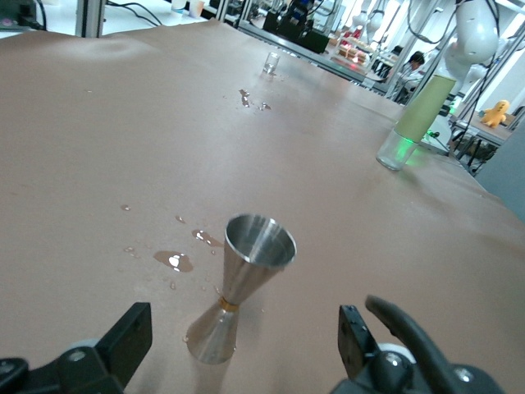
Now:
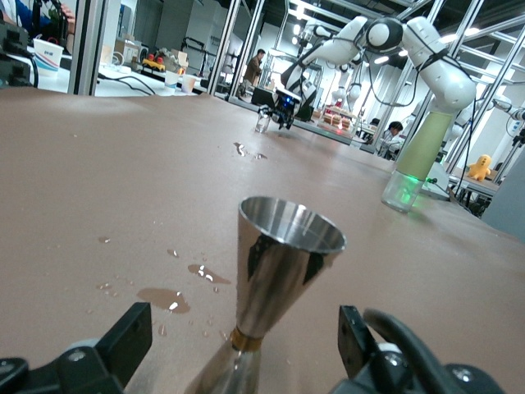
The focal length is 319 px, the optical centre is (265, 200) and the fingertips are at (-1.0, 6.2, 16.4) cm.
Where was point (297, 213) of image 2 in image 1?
[268, 225]
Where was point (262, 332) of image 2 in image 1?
[240, 301]
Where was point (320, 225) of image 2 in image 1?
[284, 236]
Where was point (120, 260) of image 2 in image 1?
[138, 227]
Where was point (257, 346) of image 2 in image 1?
[236, 309]
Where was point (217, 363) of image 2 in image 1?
[209, 316]
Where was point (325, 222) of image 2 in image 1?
[287, 236]
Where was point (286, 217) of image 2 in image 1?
[261, 227]
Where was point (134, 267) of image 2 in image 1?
[150, 232]
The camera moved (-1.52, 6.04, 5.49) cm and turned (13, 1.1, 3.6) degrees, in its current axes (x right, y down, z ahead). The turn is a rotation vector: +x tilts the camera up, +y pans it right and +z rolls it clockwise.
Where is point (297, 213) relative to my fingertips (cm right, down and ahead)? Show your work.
Match in image 1: (268, 225)
Lens distortion: small
Without the rotation = (268, 225) rotated by (-13, -1.1, -3.6) degrees = (266, 300)
Shift in y = 300 − 213 = 87 px
Pixels from centre = 300 − 200 = 100 px
Depth = (focal length × move down − pixels from centre × move ahead) / shift = (319 × 6.04 − 100 × 5.49) / 87 = (1926.76 − 549) / 87 = 1377.76 / 87 = 15.8 cm
Right of the camera = (x − centre x) × depth / focal length = (297 − 265) × 15.8 / 319 = 1.6 cm
Down from the camera = (y − centre y) × depth / focal length = (213 − 200) × 15.8 / 319 = 0.6 cm
From the fingertips = (right, down, depth) − fingertips = (1.6, 0.6, 15.8) − (-1.0, 6.2, 16.4) = (2.6, -5.6, -0.6) cm
Between the fingers? no
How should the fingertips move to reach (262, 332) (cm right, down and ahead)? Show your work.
Match in image 1: (240, 301)
Lens distortion: small
Without the rotation = (240, 301) rotated by (-13, -1.1, -3.6) degrees = (240, 390)
Shift in y = 390 − 332 = 58 px
Pixels from centre = 390 − 200 = 190 px
Depth = (focal length × move down − pixels from centre × move ahead) / shift = (319 × 6.04 − 190 × 5.49) / 58 = (1926.76 − 1043.1) / 58 = 883.66 / 58 = 15.2 cm
Right of the camera = (x − centre x) × depth / focal length = (262 − 265) × 15.2 / 319 = -0.1 cm
Down from the camera = (y − centre y) × depth / focal length = (332 − 200) × 15.2 / 319 = 6.3 cm
From the fingertips = (right, down, depth) − fingertips = (-0.1, 6.3, 15.2) − (-1.0, 6.2, 16.4) = (0.9, 0.1, -1.2) cm
Between the fingers? yes
